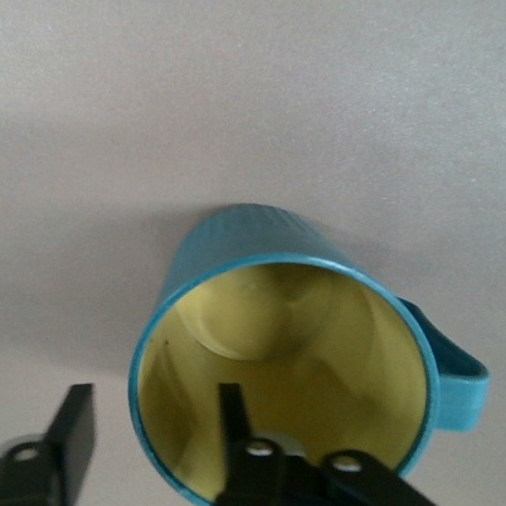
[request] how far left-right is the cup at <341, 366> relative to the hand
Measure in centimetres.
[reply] Roughly 7.0 centimetres to the right.
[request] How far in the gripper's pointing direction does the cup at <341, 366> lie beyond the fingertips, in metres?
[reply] Close to 0.021 metres.
